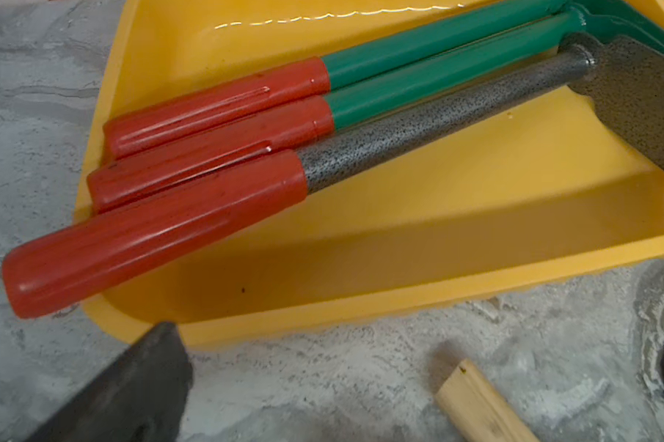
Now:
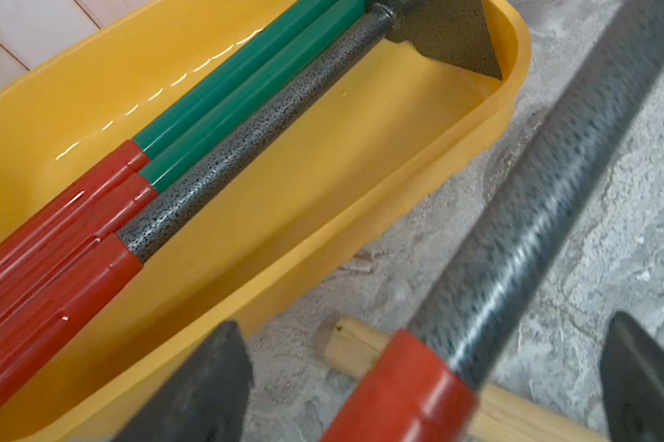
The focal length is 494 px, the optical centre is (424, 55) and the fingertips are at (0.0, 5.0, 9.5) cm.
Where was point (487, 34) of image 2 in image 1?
out of view
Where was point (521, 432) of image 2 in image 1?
out of view
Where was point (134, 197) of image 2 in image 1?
[313, 120]
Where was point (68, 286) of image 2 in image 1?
[239, 183]
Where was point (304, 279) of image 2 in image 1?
[432, 296]
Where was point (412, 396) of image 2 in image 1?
out of view
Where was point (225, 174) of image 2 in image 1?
[405, 145]
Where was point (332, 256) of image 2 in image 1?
[468, 289]
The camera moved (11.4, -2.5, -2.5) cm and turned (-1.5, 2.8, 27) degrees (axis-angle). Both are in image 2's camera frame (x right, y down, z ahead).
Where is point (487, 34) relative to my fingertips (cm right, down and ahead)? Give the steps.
In image 1: out of view, so can't triangulate
Depth by eye ~ 32.1 cm
Right of the camera = (x - centre x) * depth / focal length = (487 - 424) * 32.1 / 494 = 4.1 cm
Down from the camera = (y - centre y) * depth / focal length = (34 - 55) * 32.1 / 494 = -1.4 cm
Offset = (right, down, depth) - fingertips = (4.1, -1.4, 32.1) - (0.0, 5.0, 9.5) = (4.1, -6.4, 22.6) cm
Is that point where the fingertips would close? no
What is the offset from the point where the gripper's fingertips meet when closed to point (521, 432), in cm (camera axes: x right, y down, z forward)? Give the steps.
In image 1: out of view, so can't triangulate
Depth by eye ~ 22.8 cm
Right of the camera ~ 4.5 cm
Down from the camera ~ 16.3 cm
Offset = (right, down, depth) - fingertips = (4.5, 16.3, 22.8) - (0.0, 5.0, 9.5) = (4.5, 11.3, 13.3) cm
Is that point where the fingertips would close? no
